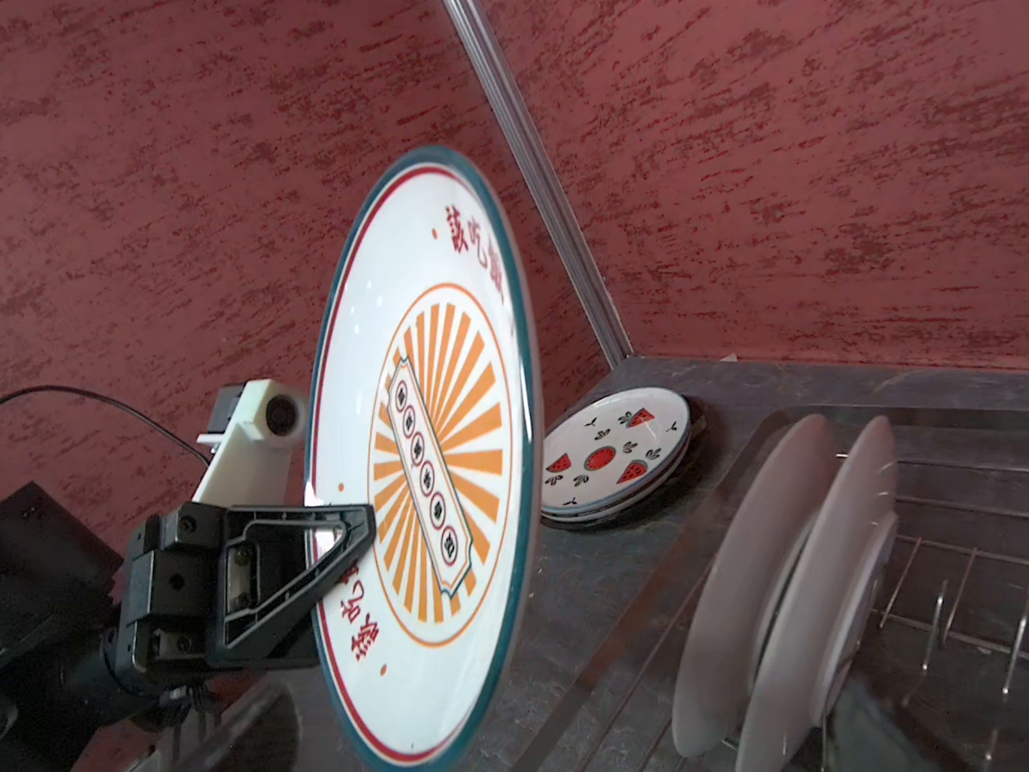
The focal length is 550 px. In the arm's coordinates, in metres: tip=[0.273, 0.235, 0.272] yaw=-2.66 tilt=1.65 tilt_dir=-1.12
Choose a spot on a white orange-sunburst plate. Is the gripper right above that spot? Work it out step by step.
White orange-sunburst plate: at (423, 445)
Going straight down, the gripper lands: below the picture
Gap right in the picture ~ -0.048 m
Gap up in the picture ~ 0.120 m
Picture right, in the arm's axes = (cos(yaw), sin(yaw)) = (cos(-2.66), sin(-2.66)) = (-0.886, -0.463)
Picture up, in the arm's axes = (-sin(yaw), cos(yaw)) = (0.463, -0.886)
Move = gap right * picture right + gap up * picture up = -0.048 * (-0.886, -0.463) + 0.120 * (0.463, -0.886) = (0.098, -0.084) m
Goal = tip + move = (0.273, 0.235) + (0.098, -0.084) = (0.371, 0.151) m
Distance to move = sqrt(0.098**2 + (-0.084)**2) = 0.129 m
Lined up (within 0.02 m)? 0.129 >= 0.02, so no
